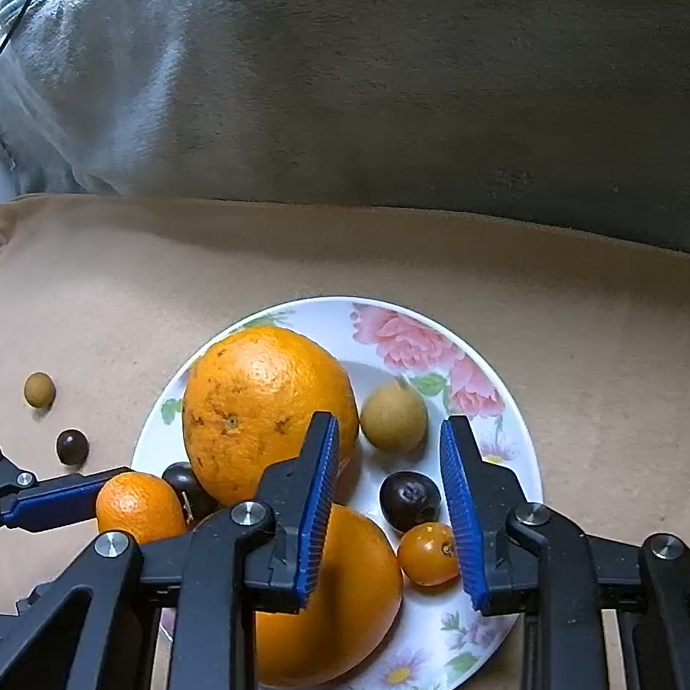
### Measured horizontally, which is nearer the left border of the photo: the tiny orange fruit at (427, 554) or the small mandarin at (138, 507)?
The small mandarin.

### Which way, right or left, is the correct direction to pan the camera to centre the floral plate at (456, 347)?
Right.

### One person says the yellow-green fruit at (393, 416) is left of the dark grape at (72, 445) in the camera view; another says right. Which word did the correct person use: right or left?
Right.

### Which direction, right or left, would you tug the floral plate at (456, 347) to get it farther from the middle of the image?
Right.

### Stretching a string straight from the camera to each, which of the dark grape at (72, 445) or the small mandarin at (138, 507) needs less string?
The small mandarin.

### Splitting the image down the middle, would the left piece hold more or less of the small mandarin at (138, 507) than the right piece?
More.

